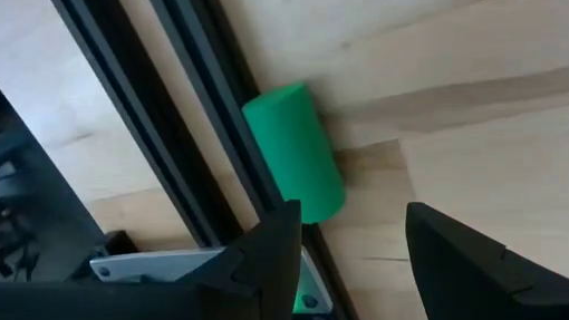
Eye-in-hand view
The distance from the surface at (x=262, y=279) to the rail at (x=224, y=115) is 13.9 cm.
The z-distance from the camera to the rail at (x=224, y=115) is 19.2 cm.
The surface at (x=413, y=50) appears at a camera distance of 14.4 cm.
The z-distance from the camera to the surface at (x=145, y=16) is 19.0 cm.
Along the camera's viewing axis, the surface at (x=99, y=85) is 22.8 cm out.
